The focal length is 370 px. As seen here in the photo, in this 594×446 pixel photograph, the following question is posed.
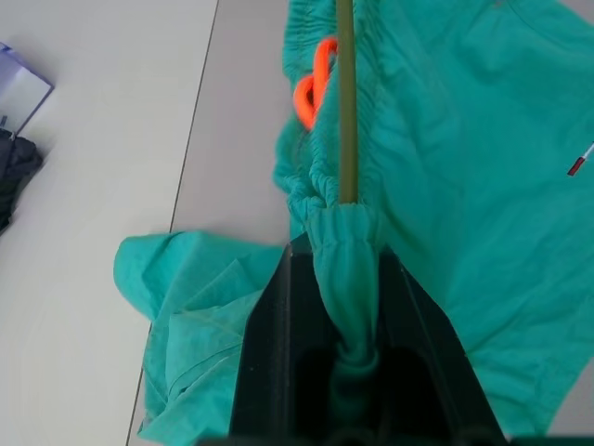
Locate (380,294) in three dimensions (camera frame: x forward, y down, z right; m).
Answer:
(0.064, 0.012, 0.015)

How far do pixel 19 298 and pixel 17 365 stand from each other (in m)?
0.061

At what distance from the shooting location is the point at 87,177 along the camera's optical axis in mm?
360

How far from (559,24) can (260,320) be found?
0.296m

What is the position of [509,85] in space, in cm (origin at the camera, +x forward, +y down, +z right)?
(23.8, -9.2, 14.1)

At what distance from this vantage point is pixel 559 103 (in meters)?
0.228

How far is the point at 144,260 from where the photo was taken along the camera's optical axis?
0.286 meters

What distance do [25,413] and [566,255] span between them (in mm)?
415

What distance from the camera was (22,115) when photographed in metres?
0.406

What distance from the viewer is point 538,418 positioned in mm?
185

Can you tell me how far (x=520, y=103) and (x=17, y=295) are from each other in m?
0.447

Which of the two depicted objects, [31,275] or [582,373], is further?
[31,275]

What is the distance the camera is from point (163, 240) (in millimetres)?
292

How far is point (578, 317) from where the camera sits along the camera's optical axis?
19.8 cm

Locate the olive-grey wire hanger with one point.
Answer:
(346,103)

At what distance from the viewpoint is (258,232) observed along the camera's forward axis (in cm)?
28.2

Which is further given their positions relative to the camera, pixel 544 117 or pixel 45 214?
pixel 45 214

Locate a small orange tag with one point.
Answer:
(312, 84)

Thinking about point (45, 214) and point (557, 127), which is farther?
point (45, 214)
